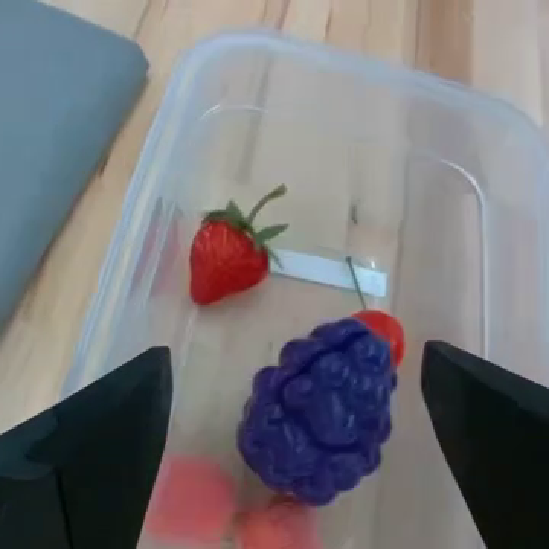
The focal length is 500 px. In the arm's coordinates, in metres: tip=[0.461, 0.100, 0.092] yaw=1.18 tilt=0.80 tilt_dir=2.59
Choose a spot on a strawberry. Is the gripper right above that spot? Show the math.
Strawberry: pixel (232, 253)
Spot straight below the gripper: (256, 408)
Offset right in the picture ≈ -0.008 m
Offset up in the picture ≈ 0.058 m
Picture right, in the arm's axes = (cos(yaw), sin(yaw)) = (cos(1.18), sin(1.18)) = (0.381, 0.925)
Picture up, in the arm's axes = (-sin(yaw), cos(yaw)) = (-0.925, 0.381)
Move = offset right × picture right + offset up × picture up = -0.008 × (0.381, 0.925) + 0.058 × (-0.925, 0.381) = (-0.057, 0.015) m
New position = tip + move = (0.461, 0.100) + (-0.057, 0.015) = (0.404, 0.115) m
Length of the move = √((-0.057)² + 0.015²) = 0.059 m
Lined up (within 0.02 m)? 0.059 ≥ 0.02, so no
